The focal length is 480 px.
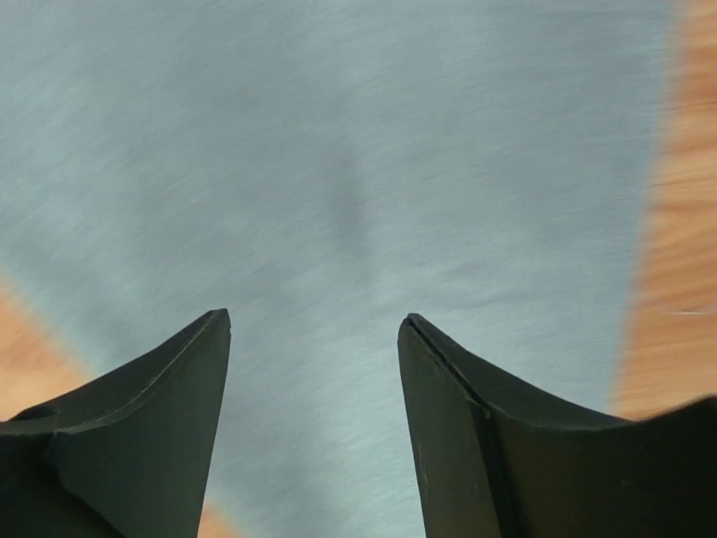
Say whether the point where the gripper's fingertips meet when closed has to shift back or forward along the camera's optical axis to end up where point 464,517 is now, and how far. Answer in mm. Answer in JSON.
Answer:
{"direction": "back", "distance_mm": 66}

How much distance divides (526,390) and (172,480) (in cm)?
6.9

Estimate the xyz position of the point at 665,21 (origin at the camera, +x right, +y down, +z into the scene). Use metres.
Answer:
(0.153, -0.124, 0.255)

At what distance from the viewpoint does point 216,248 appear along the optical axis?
251mm

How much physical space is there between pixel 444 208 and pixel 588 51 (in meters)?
0.11

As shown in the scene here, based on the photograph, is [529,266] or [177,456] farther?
[529,266]

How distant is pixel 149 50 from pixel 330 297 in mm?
158

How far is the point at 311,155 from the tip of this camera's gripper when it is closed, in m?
0.13

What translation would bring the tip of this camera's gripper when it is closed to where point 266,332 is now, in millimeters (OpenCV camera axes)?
(-35, 18, 110)

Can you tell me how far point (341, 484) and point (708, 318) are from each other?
221 millimetres

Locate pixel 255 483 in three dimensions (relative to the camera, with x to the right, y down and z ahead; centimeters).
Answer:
(-6.0, 12.3, 27.1)

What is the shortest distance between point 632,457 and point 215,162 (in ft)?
0.77

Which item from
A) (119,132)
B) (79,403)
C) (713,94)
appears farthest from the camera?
(713,94)

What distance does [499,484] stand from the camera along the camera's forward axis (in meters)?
0.07

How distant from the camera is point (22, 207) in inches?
9.42

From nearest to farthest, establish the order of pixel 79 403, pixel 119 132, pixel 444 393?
pixel 79 403 < pixel 444 393 < pixel 119 132

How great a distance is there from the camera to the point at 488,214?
26.0cm

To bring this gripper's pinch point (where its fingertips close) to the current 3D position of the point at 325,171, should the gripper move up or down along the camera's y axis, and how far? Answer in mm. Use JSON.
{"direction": "up", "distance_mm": 67}

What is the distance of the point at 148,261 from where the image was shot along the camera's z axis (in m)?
0.25

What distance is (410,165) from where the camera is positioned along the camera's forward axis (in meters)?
0.25

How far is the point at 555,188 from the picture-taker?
0.26 metres

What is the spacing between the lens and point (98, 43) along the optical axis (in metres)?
0.23

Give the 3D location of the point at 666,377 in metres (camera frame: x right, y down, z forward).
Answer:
(0.169, 0.060, 0.280)

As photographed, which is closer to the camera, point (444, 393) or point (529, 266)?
point (444, 393)

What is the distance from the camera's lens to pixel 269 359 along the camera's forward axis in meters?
0.26

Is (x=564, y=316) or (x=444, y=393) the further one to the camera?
(x=564, y=316)

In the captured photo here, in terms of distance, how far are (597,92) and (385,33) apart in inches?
4.42
